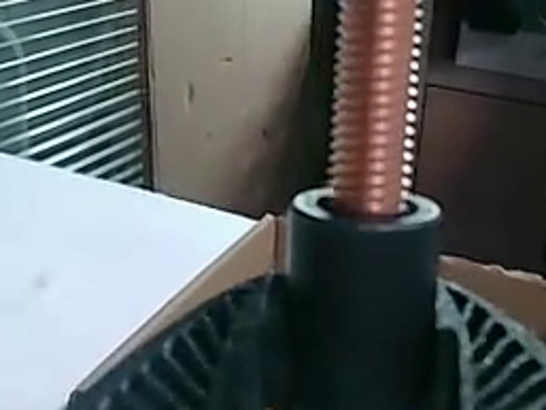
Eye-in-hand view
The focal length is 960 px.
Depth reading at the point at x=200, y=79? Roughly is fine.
The depth is 125 centimetres.
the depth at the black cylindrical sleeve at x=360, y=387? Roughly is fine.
13 centimetres or so.
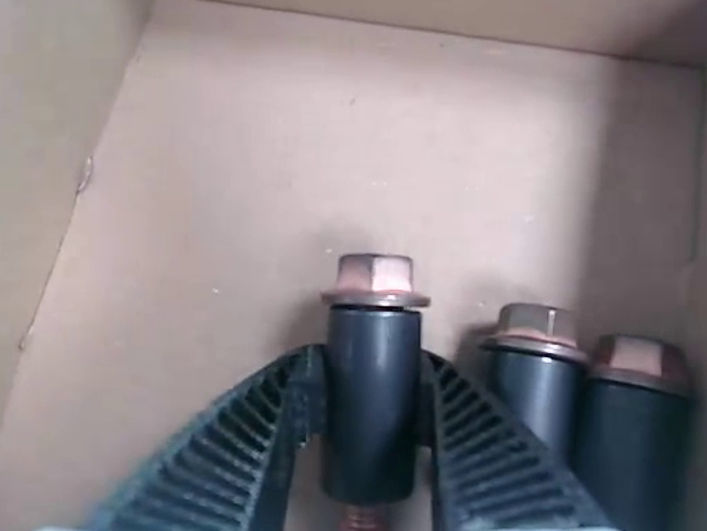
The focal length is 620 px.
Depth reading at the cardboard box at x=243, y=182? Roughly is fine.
The depth is 15 centimetres.
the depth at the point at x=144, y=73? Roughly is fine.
16 centimetres or so.
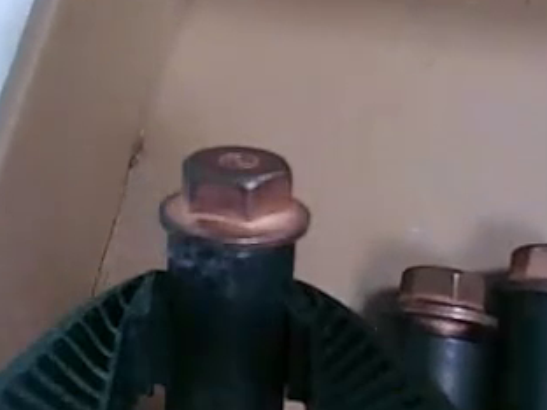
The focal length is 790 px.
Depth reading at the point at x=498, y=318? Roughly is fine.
The depth is 15 centimetres.
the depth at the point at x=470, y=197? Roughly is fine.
17 centimetres or so.
